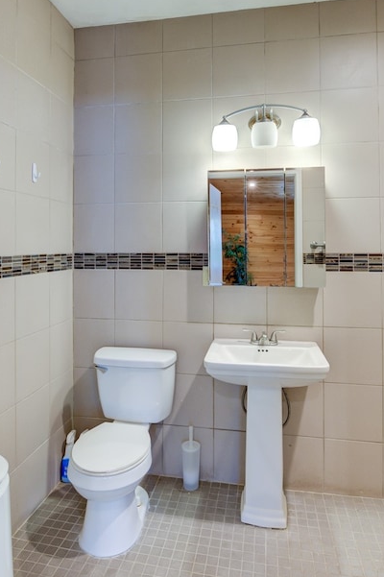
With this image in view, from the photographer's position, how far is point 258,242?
2.15m

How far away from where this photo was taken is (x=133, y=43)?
2.20m

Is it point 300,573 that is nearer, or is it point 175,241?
point 300,573

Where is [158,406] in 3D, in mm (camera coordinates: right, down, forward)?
(-168, 580, 2212)

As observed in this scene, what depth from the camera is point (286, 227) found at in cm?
213

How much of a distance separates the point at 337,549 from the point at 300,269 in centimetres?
120

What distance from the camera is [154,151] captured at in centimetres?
223

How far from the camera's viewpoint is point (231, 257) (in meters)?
2.19

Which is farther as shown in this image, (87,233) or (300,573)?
(87,233)

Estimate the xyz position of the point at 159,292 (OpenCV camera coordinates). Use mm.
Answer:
(-177, 9, 2326)

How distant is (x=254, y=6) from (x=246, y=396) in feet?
6.70

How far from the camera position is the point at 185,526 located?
2.05 meters

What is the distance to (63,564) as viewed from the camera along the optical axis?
1.81m

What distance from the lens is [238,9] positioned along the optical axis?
206cm

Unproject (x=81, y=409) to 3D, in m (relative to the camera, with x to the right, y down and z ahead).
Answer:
(-0.63, 0.67, 2.48)

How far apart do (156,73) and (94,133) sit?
0.49 meters

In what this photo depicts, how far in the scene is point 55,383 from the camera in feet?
7.43

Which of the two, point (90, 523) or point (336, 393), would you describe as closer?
point (90, 523)

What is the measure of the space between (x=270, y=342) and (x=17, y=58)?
1808 millimetres

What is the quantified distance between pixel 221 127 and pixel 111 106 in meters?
0.67

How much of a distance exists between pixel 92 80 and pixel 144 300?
4.25 feet
